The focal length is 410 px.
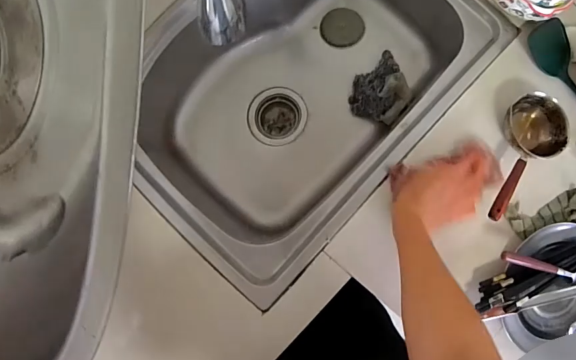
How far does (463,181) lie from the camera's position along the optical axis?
0.510 meters

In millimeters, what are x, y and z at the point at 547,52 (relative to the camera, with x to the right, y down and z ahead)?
(386, -206, 517)

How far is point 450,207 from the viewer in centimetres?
51.5

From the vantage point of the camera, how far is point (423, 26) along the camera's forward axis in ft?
2.219

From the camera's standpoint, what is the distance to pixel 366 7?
2.458ft

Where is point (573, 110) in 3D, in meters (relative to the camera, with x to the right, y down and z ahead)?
(0.449, -0.122, 0.533)

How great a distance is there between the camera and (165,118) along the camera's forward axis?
77.6 centimetres

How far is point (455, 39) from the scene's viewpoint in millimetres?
617

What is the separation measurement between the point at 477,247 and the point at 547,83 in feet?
0.950

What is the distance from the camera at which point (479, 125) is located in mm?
544

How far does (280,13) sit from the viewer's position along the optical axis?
0.766 m

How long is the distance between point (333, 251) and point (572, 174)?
1.313 ft

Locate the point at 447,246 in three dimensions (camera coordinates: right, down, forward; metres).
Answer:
(0.216, 0.091, 0.524)

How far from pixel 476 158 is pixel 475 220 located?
8.7 centimetres

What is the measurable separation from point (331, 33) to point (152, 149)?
395 mm

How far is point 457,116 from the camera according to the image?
0.551 meters
